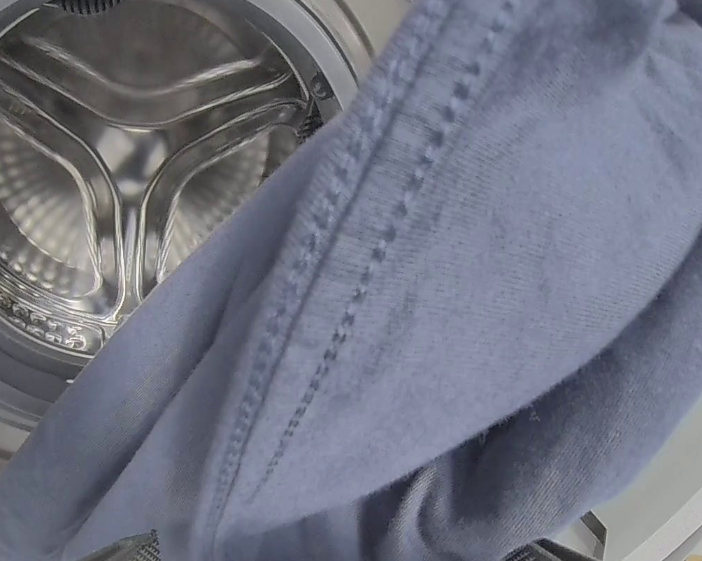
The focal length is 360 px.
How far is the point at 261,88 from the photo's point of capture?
17.56 inches

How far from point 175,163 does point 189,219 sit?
0.084 metres

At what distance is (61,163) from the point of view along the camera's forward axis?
35.8 cm

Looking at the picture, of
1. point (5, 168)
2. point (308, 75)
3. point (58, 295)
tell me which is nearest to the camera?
point (308, 75)

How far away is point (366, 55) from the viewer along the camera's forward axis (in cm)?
21.8

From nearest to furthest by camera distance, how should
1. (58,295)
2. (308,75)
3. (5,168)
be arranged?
(308,75), (5,168), (58,295)

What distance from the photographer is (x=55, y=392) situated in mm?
213

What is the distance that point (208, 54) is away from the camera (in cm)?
38.6

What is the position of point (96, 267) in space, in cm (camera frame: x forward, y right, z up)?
(43.4, -34.6, 3.0)

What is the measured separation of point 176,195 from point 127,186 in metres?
0.065

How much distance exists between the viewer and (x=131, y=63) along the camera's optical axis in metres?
0.349

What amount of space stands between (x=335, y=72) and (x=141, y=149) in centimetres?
31.3

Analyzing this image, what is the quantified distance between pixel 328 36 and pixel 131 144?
0.319 m

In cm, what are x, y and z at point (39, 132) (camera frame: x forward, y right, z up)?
(33.0, -35.2, 19.2)

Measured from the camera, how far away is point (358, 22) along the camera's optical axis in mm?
202

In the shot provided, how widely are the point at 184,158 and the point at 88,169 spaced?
121 mm

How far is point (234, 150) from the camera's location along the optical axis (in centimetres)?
47.3

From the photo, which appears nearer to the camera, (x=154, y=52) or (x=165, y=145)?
(x=154, y=52)

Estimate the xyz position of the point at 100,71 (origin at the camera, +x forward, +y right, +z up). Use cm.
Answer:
(33.6, -27.2, 25.1)

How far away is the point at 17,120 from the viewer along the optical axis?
0.310 m

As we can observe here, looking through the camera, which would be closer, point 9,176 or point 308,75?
point 308,75

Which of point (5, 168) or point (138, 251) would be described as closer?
point (5, 168)

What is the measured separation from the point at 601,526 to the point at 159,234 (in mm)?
2785
